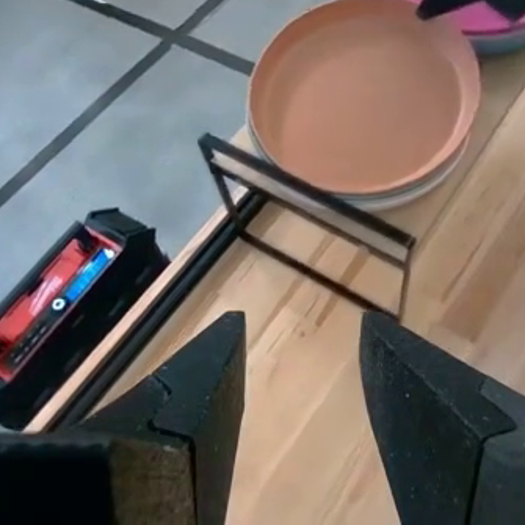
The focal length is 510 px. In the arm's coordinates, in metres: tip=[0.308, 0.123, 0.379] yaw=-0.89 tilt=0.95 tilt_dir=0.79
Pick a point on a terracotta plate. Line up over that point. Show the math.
Terracotta plate: pixel (365, 72)
Spot straight below the gripper: below the picture
Gap right in the picture ≈ 0.050 m
Gap up in the picture ≈ 0.321 m
Picture right, in the arm's axes = (cos(yaw), sin(yaw)) = (cos(-0.89), sin(-0.89)) = (0.629, -0.777)
Picture up, in the arm's axes = (-sin(yaw), cos(yaw)) = (0.777, 0.629)
Move = gap right × picture right + gap up × picture up = 0.050 × (0.629, -0.777) + 0.321 × (0.777, 0.629) = (0.281, 0.163) m
Target = tip + move = (0.308, 0.123) + (0.281, 0.163) = (0.589, 0.286) m
Distance to move = √(0.281² + 0.163²) = 0.325 m
Lined up to begin with (within 0.02 m)? 0.325 ≥ 0.02, so no
